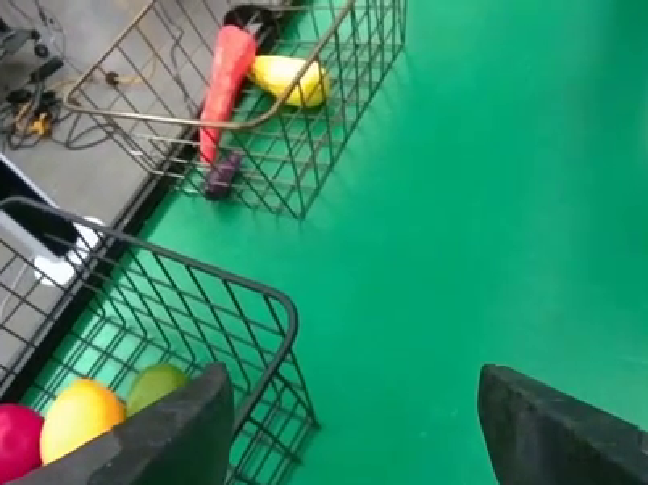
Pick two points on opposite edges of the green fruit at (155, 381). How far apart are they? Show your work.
Actual size: about 3.8 cm
Opposite edges: (128, 398), (178, 369)
Apparent size = sqrt((178 - 128)^2 + (398 - 369)^2) = 58 px
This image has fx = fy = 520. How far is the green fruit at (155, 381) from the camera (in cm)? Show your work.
Distance = focal length * actual size / apparent size = 520 * 3.8 / 58 = 34.1 cm
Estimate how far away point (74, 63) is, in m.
2.657
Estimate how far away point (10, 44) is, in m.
2.802
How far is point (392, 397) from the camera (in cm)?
33.4
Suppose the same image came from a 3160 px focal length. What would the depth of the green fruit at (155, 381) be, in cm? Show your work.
Distance = focal length * actual size / apparent size = 3160 * 3.8 / 58 = 207.0 cm
